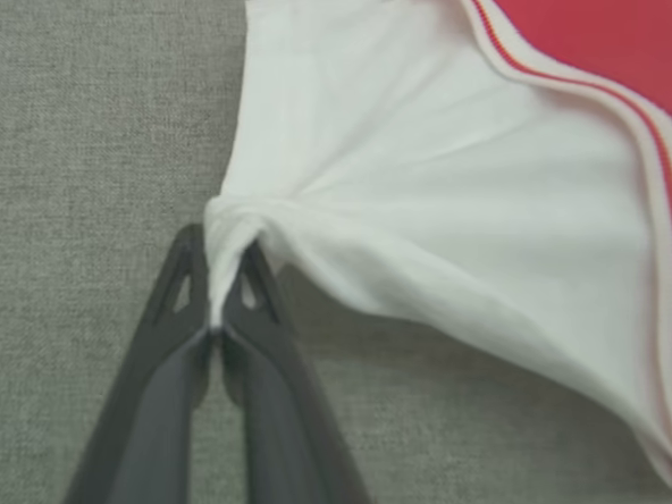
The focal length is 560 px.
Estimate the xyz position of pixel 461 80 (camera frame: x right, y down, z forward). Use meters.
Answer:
(0.034, -0.048, 0.162)

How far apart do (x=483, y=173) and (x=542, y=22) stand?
0.073 meters

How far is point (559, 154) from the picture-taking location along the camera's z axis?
6.14 inches

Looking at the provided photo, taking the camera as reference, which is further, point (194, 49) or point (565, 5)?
point (565, 5)

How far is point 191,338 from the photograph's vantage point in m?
0.075

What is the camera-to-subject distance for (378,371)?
13.9 centimetres

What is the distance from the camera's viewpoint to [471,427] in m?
0.141

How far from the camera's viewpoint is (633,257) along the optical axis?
0.150 meters

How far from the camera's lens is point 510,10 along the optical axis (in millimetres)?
188

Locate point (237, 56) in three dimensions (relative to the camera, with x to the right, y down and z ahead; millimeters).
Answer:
(-29, -60, 162)

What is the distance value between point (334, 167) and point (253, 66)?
3.7 cm

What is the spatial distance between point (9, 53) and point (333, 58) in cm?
9.7

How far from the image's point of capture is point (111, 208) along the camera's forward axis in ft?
0.443

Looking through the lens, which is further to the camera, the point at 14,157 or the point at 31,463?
the point at 14,157

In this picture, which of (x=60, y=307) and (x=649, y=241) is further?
(x=649, y=241)

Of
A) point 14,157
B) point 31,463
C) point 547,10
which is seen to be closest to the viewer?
point 31,463

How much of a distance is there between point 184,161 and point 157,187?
11 millimetres

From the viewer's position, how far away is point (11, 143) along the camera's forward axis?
13.5 cm

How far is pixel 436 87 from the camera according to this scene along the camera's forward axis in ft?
0.519

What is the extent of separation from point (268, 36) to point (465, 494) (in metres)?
0.124

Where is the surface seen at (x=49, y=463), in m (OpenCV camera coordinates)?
(-0.061, 0.047, 0.113)

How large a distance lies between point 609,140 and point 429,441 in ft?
0.292

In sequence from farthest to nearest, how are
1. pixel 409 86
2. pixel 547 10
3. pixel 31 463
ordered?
pixel 547 10 > pixel 409 86 > pixel 31 463
